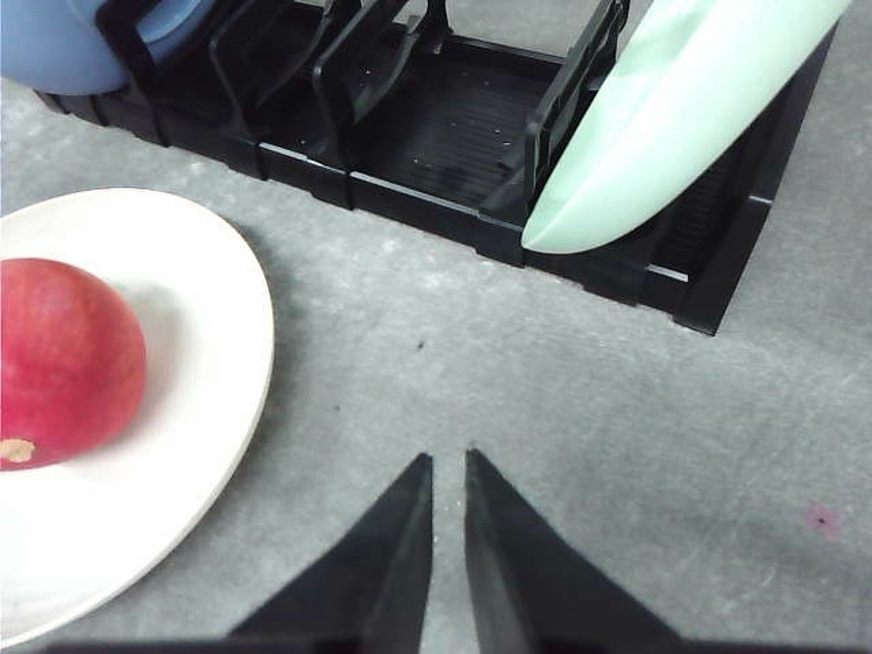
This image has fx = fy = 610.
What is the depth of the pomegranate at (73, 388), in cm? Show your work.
Actual size: about 7.2 cm
Edges: (73, 266), (73, 457)
Size in the image = 457 - 266 = 191 px
Distance from the camera = focal length * actual size / size in the image = 610 * 7.2 / 191 = 23.0 cm
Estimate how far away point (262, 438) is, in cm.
25.3
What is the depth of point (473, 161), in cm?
30.6
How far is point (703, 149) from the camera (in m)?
0.146
